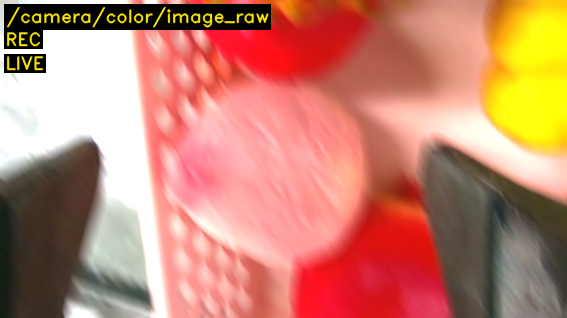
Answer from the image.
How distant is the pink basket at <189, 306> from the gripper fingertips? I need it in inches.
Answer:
4.6
